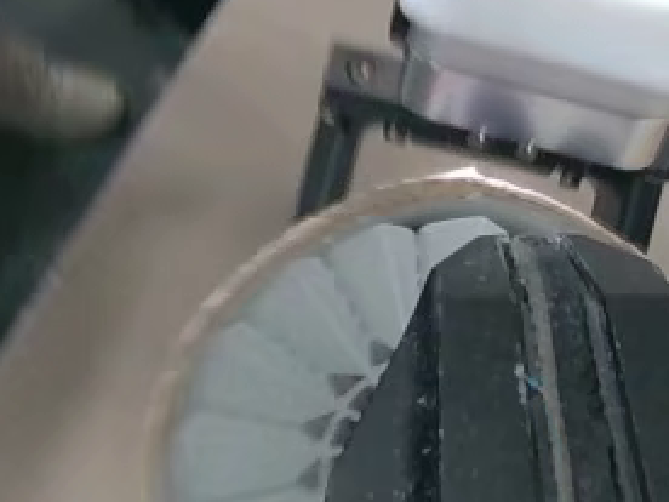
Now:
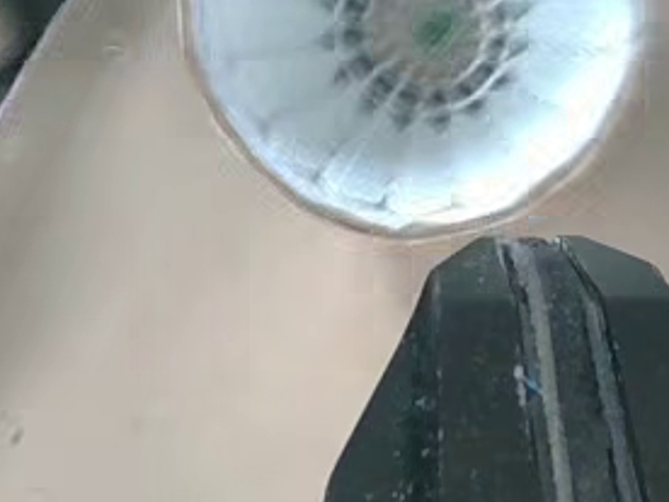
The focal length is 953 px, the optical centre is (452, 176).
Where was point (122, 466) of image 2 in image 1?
out of view
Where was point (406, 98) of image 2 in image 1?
out of view
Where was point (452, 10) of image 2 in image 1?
hidden
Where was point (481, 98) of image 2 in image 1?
out of view
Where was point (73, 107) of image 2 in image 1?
out of view
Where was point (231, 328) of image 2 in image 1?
out of view
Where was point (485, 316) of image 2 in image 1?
on the gripper
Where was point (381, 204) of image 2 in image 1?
out of view
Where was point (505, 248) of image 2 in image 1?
on the gripper
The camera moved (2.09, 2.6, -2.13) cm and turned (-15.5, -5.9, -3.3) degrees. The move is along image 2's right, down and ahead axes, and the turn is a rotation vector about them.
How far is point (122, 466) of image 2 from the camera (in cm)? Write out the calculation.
In image 1: out of view, so can't triangulate
Depth: about 21.8 cm
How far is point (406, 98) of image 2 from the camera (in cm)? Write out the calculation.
In image 1: out of view, so can't triangulate
Depth: about 19.2 cm
